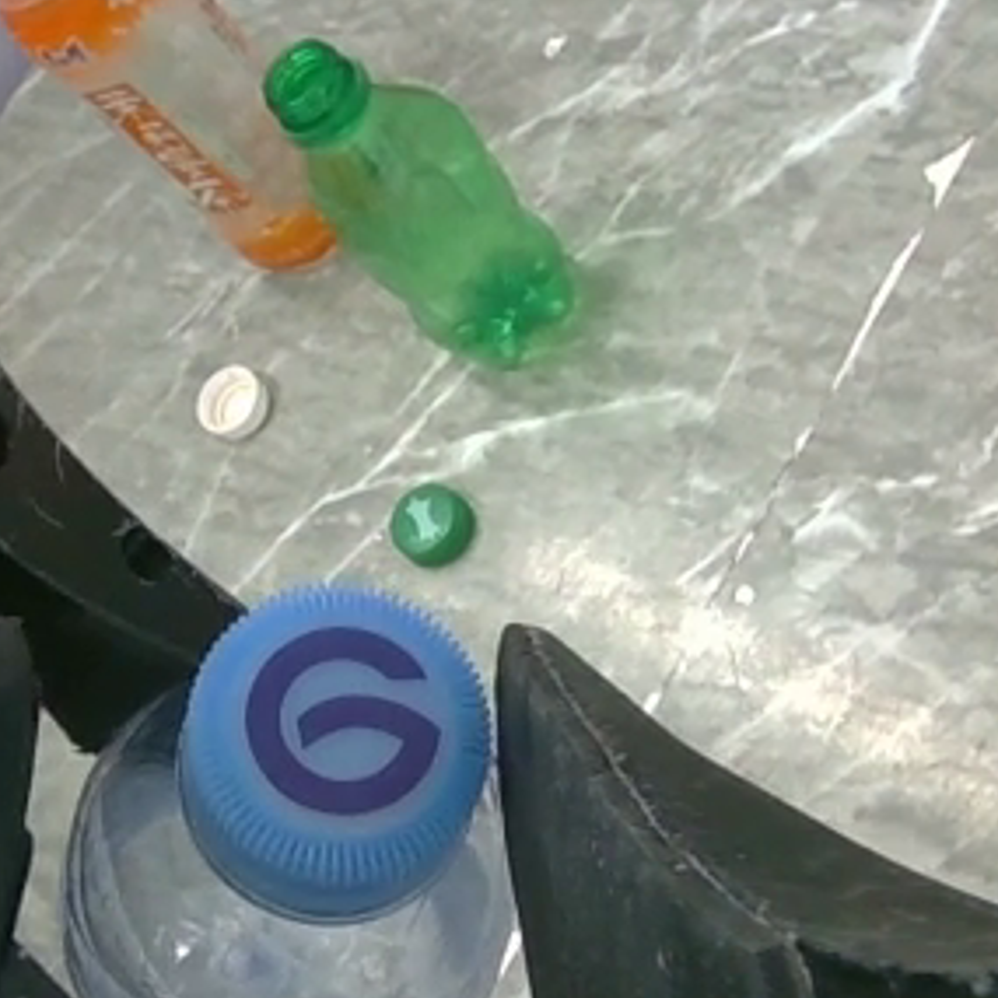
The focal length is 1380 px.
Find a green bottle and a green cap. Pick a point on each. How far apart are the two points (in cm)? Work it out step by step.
Green bottle: at (421, 201), depth ≈ 44.4 cm
Green cap: at (428, 523), depth ≈ 51.0 cm
Offset in the image plane ≈ 10.6 cm
Depth offset = 51.0 − 44.4 = 6.6 cm
Distance = √(offset in the image plane² + depth offset²) = √(10.6² + 6.6²) = 12.5 cm
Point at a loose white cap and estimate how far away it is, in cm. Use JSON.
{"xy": [232, 397], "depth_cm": 59.8}
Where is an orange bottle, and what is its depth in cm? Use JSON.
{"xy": [159, 78], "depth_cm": 49.9}
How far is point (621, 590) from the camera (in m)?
0.473
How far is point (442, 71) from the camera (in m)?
0.606
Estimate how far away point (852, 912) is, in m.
0.073
